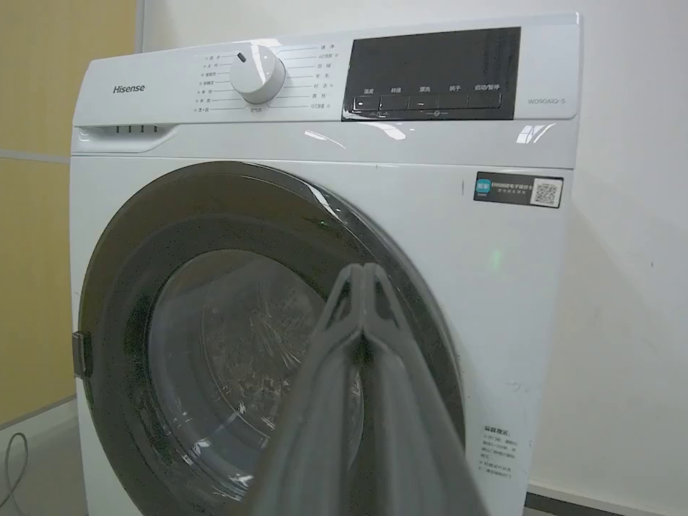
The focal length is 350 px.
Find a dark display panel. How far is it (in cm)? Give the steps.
Position in the image: (433, 71)
Edges: (347, 75), (516, 73)
Size in pixels = sqrt((516 - 347)^2 + (75 - 73)^2) = 169 px
Actual size ≈ 15.1 cm
Distance = focal length * actual size / size in pixels = 350 * 15.1 / 169 = 31.3 cm
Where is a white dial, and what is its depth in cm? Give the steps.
Position in the image: (257, 71)
Edges: (237, 54), (276, 93)
Size in pixels = sqrt((276 - 237)^2 + (93 - 54)^2) = 55 px
Actual size ≈ 5.6 cm
Distance = focal length * actual size / size in pixels = 350 * 5.6 / 55 = 35.6 cm
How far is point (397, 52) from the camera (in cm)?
32.3
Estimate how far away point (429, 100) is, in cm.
31.0
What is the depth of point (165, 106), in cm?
40.6
